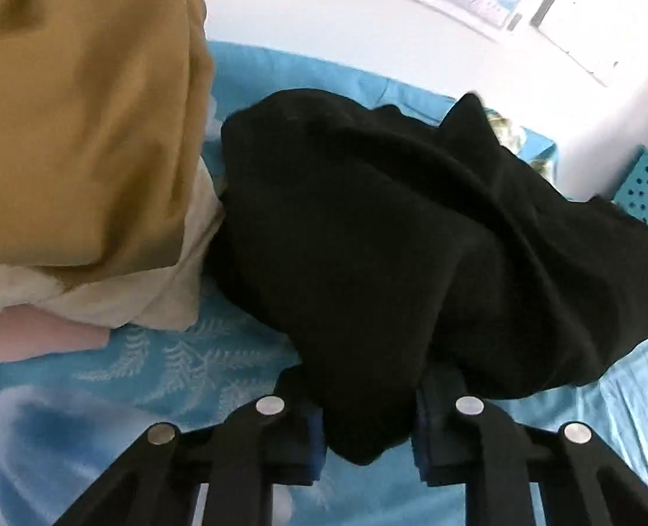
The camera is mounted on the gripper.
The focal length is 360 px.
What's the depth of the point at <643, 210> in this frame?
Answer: 23.5 inches
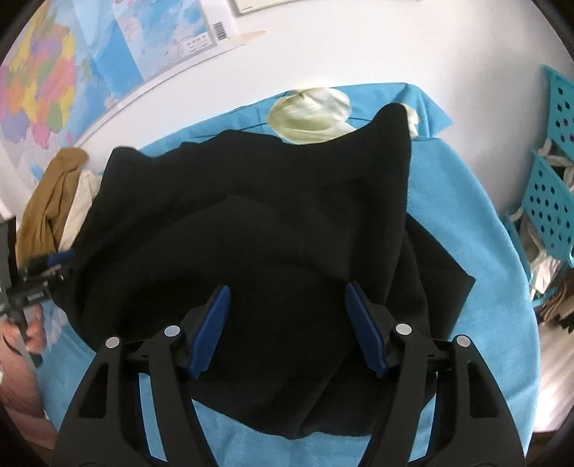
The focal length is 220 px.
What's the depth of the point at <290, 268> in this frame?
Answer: 4.9 inches
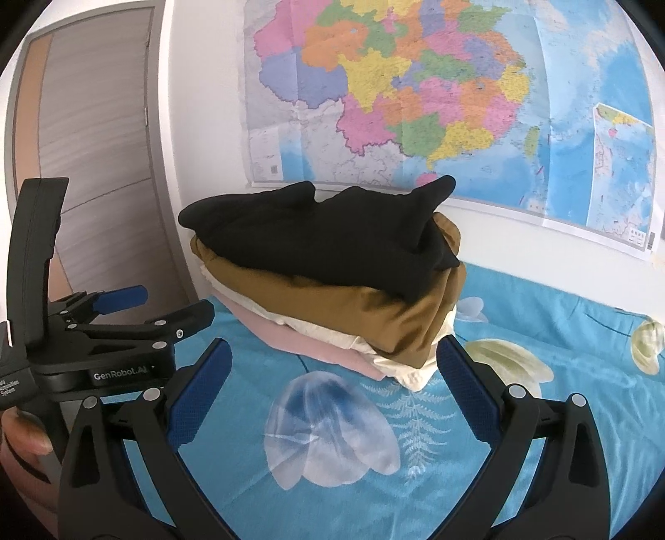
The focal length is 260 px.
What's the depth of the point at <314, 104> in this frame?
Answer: 17.3 inches
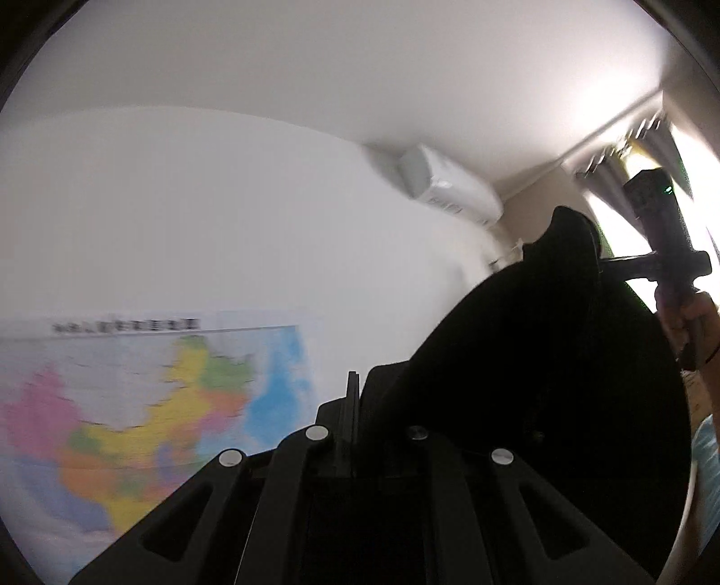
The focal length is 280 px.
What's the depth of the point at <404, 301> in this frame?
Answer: 34.8 inches
